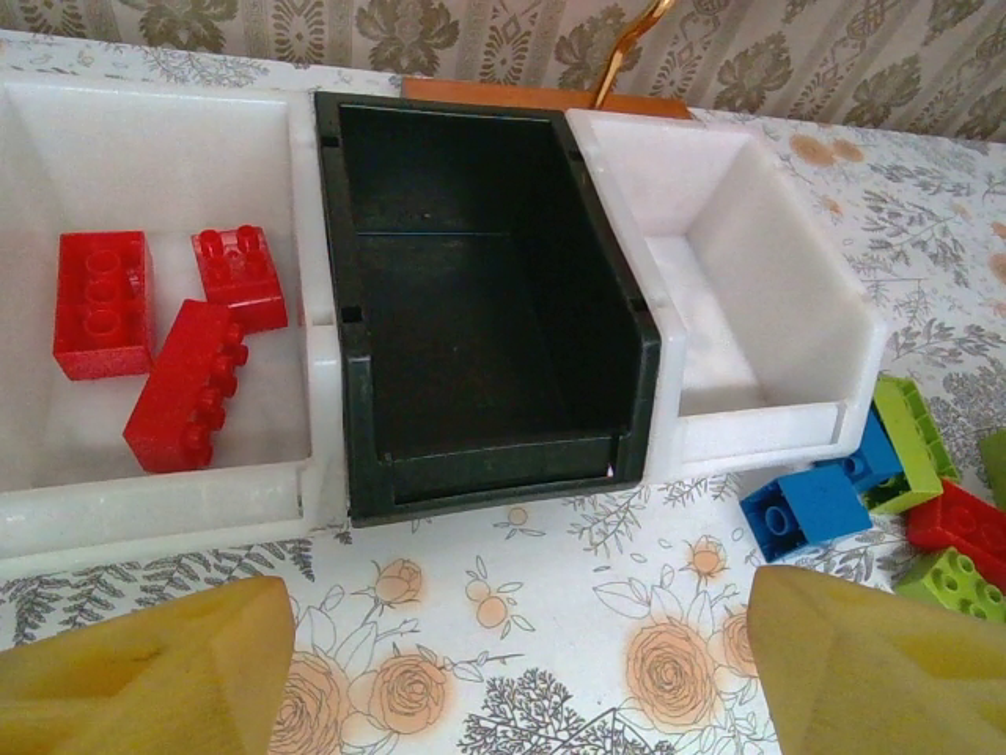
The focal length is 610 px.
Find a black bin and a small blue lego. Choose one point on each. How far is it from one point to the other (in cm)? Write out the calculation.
Black bin: at (497, 331), depth ≈ 31.6 cm
Small blue lego: at (811, 507), depth ≈ 27.1 cm
Offset across the image ≈ 16.3 cm
Depth offset = 31.6 - 27.1 = 4.5 cm
Total distance = √(offset across the image² + depth offset²) = √(16.3² + 4.5²) = 16.9 cm
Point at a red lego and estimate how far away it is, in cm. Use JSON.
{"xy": [176, 416], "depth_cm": 22.2}
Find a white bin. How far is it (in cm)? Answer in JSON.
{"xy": [771, 326], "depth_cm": 33.3}
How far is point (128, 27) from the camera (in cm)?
37.8
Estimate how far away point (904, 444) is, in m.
0.30
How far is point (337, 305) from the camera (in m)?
0.21
